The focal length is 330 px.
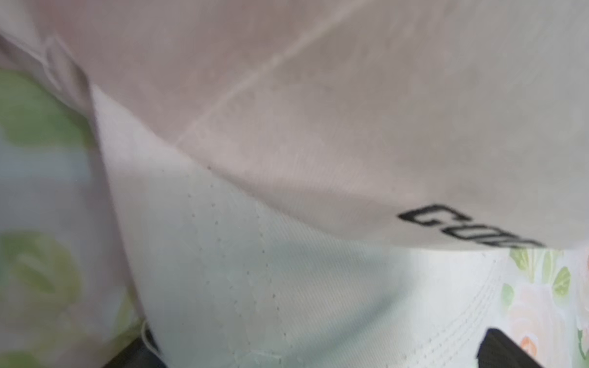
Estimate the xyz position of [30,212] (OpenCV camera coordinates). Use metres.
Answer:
(-0.068, 0.007, 0.094)

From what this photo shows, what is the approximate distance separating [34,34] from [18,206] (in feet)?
0.138

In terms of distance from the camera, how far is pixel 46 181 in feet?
0.312

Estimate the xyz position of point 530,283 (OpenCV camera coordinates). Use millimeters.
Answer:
(176, 69, 232)

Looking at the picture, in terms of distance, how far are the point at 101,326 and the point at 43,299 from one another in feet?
0.053

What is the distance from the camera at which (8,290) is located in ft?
0.301

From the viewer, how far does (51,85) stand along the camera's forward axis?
0.311 ft

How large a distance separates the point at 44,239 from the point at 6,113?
32 millimetres

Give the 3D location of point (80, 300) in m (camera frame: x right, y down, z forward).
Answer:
(-0.058, 0.030, 0.099)

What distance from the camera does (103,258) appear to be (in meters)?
0.102

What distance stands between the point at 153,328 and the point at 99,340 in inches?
0.73

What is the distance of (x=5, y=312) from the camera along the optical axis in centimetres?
9.2

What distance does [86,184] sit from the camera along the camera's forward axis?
0.100m

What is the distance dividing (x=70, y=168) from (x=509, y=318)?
25.6 cm

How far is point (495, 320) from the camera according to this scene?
0.206 metres

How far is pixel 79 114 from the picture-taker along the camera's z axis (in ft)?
0.322

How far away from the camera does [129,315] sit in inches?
4.13
